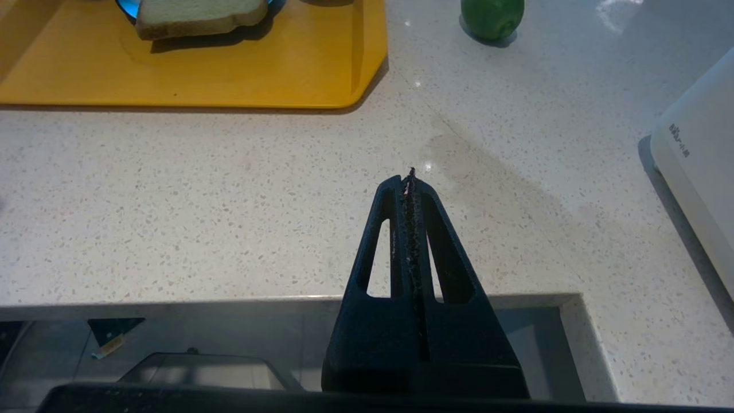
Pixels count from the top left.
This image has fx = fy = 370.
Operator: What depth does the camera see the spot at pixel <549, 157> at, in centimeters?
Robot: Maybe 35.2 cm.
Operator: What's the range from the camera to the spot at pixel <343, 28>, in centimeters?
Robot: About 44.5 cm.
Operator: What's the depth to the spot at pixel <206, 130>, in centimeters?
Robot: Depth: 35.2 cm.
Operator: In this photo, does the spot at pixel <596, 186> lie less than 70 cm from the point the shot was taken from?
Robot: yes
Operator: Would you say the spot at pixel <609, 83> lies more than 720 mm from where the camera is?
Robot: no
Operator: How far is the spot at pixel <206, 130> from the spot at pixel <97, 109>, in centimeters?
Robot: About 11.7 cm, straight-line.
